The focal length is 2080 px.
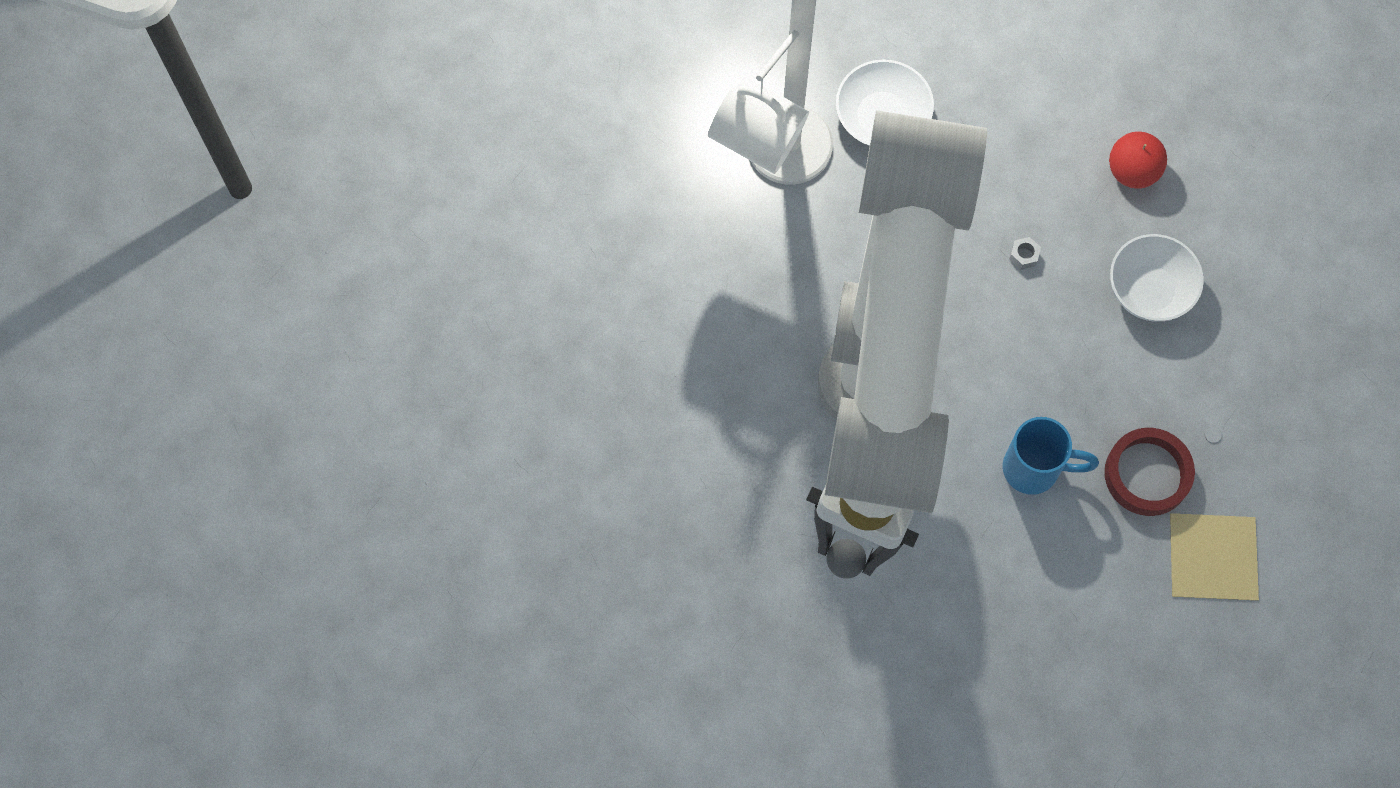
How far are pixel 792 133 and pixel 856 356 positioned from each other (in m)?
0.252

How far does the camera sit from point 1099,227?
2499mm

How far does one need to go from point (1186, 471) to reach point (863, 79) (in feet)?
2.015

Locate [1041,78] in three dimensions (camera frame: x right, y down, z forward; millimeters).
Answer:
(420, -388, 2563)

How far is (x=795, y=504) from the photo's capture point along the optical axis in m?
2.387

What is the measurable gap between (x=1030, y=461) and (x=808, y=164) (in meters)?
0.447

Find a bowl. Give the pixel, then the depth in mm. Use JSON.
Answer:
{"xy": [1156, 277], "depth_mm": 2474}

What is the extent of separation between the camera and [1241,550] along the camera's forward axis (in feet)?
7.771

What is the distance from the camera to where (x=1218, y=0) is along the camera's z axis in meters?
2.598

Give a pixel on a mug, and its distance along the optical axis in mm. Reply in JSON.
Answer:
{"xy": [757, 124], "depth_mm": 2256}

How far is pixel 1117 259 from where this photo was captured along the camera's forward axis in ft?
8.044

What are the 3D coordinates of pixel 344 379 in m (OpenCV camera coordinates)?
(-0.416, -0.017, 2.435)

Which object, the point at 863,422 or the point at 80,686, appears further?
the point at 80,686

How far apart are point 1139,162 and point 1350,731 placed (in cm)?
69.5

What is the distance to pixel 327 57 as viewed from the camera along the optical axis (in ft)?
8.431

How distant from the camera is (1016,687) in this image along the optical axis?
7.611 feet

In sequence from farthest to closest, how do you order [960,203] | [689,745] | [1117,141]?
[1117,141], [689,745], [960,203]

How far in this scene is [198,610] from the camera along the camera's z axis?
2.346 meters
